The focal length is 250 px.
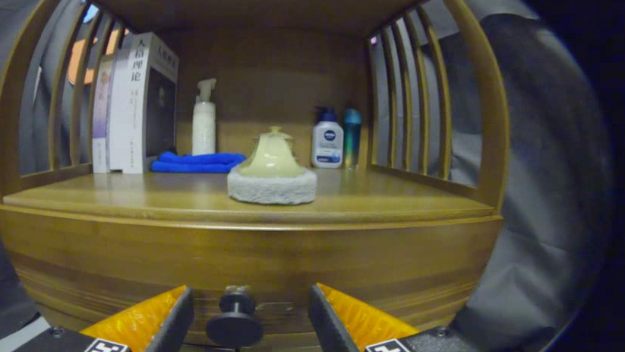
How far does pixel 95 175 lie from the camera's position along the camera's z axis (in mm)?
279

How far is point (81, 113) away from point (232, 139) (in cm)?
33.1

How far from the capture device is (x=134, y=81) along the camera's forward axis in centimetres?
29.7

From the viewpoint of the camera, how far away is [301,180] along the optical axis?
18.7cm

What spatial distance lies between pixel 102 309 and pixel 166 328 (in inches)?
4.97

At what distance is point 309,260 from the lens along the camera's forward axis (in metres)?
0.156

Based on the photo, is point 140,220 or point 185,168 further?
point 185,168

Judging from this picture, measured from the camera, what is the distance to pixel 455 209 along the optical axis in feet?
0.657

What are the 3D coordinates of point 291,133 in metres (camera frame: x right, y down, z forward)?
(-0.045, -0.111, 0.548)

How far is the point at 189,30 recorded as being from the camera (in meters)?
0.442

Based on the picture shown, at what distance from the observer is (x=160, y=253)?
13.2 cm

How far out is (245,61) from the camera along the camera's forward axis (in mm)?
495

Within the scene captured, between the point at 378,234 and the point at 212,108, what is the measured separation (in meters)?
0.439

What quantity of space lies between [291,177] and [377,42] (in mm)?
509

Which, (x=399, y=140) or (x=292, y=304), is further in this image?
(x=399, y=140)

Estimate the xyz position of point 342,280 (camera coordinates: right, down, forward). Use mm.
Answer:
(26, 85, 163)

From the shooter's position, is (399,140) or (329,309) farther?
(399,140)

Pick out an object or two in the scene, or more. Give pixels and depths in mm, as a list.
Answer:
- blue cloth (196,163): 377 mm
- pump bottle (203,120): 452 mm
